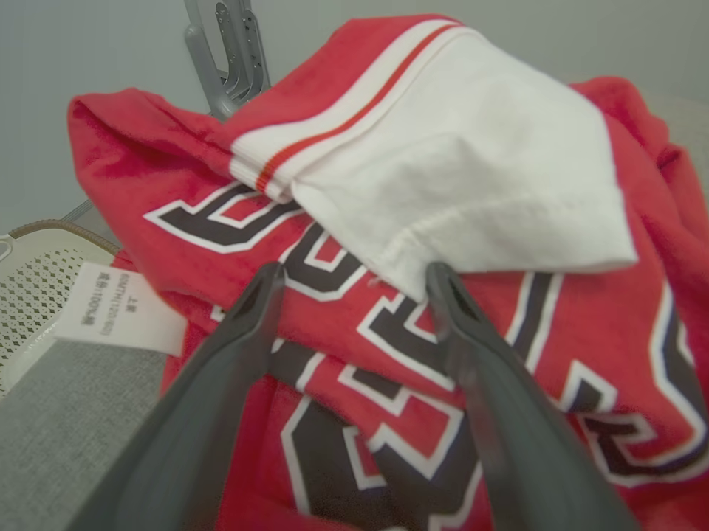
Operator: How far is point <295, 112> from me, looking through this camera? Use millimeters. Answer in JSON.
Robot: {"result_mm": 116}
Operator: How far is point <15, 349> from me, looking through this camera? Use millimeters. Answer in JSON.
Robot: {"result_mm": 500}
Operator: How far is point <669, 256> from me, looking through this camera? Use millimeters. Answer in JSON.
Robot: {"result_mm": 82}
Operator: How far is point <563, 366> from me, looking through this camera? Use millimeters. Answer in JSON.
Robot: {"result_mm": 79}
Operator: How far is point <697, 271> from me, looking through this camera? Use millimeters. Answer in JSON.
Robot: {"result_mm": 78}
